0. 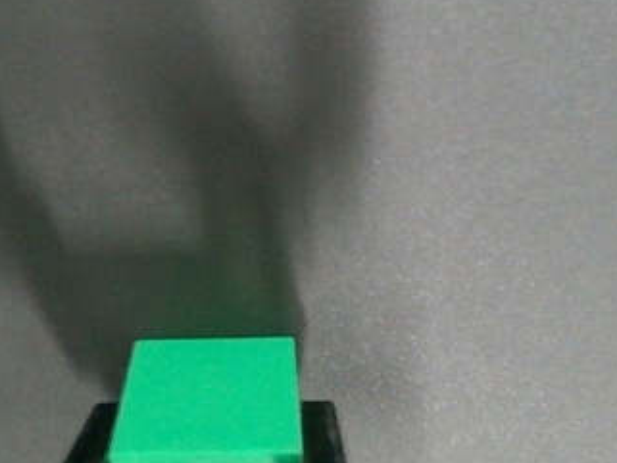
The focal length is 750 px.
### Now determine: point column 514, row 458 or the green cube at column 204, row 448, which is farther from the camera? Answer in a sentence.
Ranking point column 514, row 458 and the green cube at column 204, row 448 by depth, the farther comes out as point column 514, row 458.

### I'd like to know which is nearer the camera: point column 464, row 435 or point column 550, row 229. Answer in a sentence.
The nearer to the camera, of point column 464, row 435 and point column 550, row 229, is point column 550, row 229.

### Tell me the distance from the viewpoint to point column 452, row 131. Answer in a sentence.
In camera coordinates, point column 452, row 131 has a depth of 14.2 centimeters.

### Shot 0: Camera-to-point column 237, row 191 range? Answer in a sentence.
Point column 237, row 191 is at a depth of 14.5 centimeters.

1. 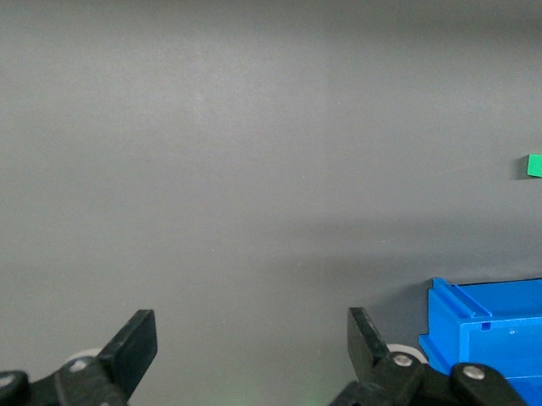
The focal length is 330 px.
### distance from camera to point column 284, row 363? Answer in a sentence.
From where the picture was taken, point column 284, row 363 is about 64.4 centimeters away.

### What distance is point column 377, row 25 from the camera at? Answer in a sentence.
The range from the camera to point column 377, row 25 is 51.6 centimeters.

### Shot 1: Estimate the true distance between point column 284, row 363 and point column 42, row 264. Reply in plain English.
Straight-line distance, point column 284, row 363 to point column 42, row 264: 50.1 centimeters.

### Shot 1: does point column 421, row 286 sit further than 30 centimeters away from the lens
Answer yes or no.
Yes

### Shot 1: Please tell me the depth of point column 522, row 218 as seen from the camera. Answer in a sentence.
The z-distance from the camera to point column 522, row 218 is 57.2 centimeters.

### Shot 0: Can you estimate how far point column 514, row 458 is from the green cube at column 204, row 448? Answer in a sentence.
The straight-line distance between the green cube at column 204, row 448 and point column 514, row 458 is 8.5 centimeters.

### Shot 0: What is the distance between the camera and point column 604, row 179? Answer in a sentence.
The distance between the lens and point column 604, row 179 is 14.9 centimeters.

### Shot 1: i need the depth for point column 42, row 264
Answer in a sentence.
The estimated depth of point column 42, row 264 from the camera is 61.5 centimeters.

